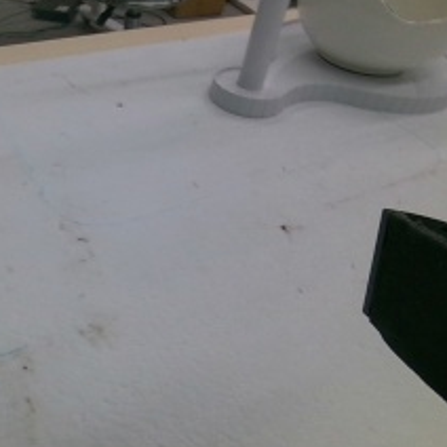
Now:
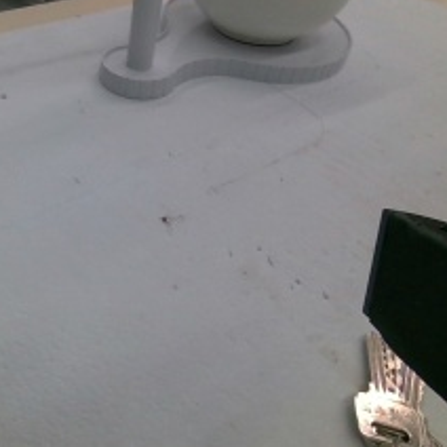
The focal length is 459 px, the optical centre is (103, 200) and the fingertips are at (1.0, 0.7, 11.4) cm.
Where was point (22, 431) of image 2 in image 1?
[161, 404]
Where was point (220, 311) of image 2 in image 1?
[347, 318]
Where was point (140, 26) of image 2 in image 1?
[257, 46]
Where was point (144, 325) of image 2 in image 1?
[272, 322]
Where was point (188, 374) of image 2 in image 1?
[320, 373]
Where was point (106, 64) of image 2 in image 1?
[218, 81]
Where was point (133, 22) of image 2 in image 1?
[250, 42]
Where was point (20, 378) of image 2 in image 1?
[155, 356]
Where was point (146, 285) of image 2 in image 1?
[271, 286]
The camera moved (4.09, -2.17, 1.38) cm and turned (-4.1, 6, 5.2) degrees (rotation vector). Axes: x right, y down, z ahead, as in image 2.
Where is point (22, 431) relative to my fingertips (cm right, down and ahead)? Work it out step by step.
In image 1: (161, 404)
Lens distortion: small
Corrected for the turn = (161, 404) rotated by (4.1, -6, -5.2) degrees = (128, 360)
Parallax in x = 128 - 22 = 106 px
Pixels from centre = 128 - 103 = 25 px
Depth = (focal length * move right - pixels from centre * move ahead) / parallax = (459 * 4.09 - 25 * 1.38) / 106 = (1877.31 - 34.5) / 106 = 1842.81 / 106 = 17.4 cm
Right of the camera = (x - centre x) * depth / focal length = (22 - 103) * 17.4 / 459 = -3.1 cm
Down from the camera = (y - centre y) * depth / focal length = (431 - 200) * 17.4 / 459 = 8.8 cm
Offset = (right, down, depth) - fingertips = (-3.1, 8.8, 17.4) - (1.0, 0.7, 11.4) = (-4.1, 8.1, 6.0) cm
Between the fingers? no
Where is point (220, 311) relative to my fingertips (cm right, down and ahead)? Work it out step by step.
In image 1: (347, 318)
Lens distortion: small
Corrected for the turn = (347, 318) rotated by (4.1, -6, -5.2) degrees = (293, 260)
Parallax in x = 293 - 220 = 73 px
Pixels from centre = 293 - 103 = 190 px
Depth = (focal length * move right - pixels from centre * move ahead) / parallax = (459 * 4.09 - 190 * 1.38) / 73 = (1877.31 - 262.2) / 73 = 1615.11 / 73 = 22.1 cm
Right of the camera = (x - centre x) * depth / focal length = (220 - 103) * 22.1 / 459 = 5.6 cm
Down from the camera = (y - centre y) * depth / focal length = (311 - 200) * 22.1 / 459 = 5.3 cm
Offset = (right, down, depth) - fingertips = (5.6, 5.3, 22.1) - (1.0, 0.7, 11.4) = (4.6, 4.6, 10.7) cm
Between the fingers? no
